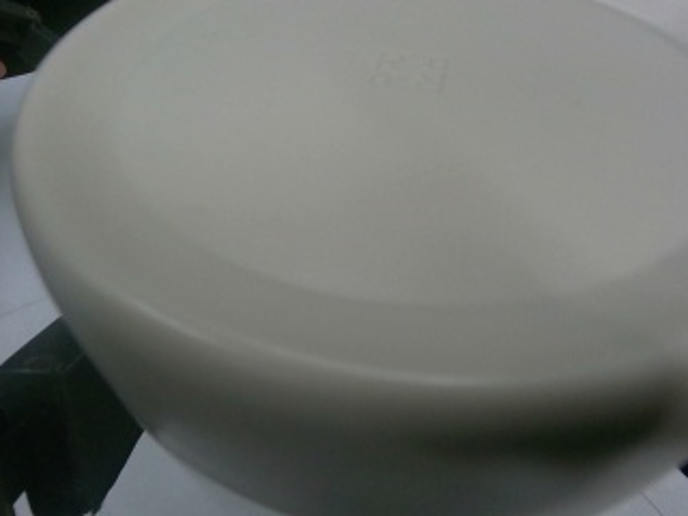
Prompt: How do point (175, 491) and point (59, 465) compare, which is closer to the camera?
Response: Going with point (59, 465).

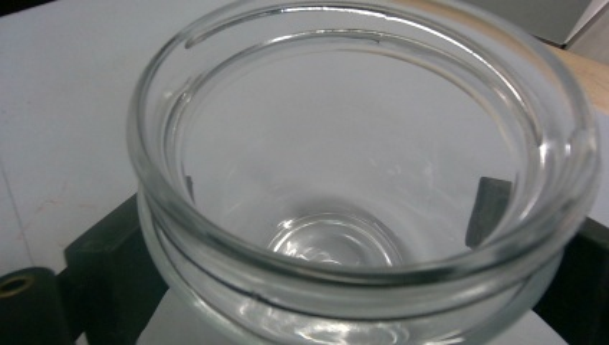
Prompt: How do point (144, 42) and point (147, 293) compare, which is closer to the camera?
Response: Going with point (147, 293).

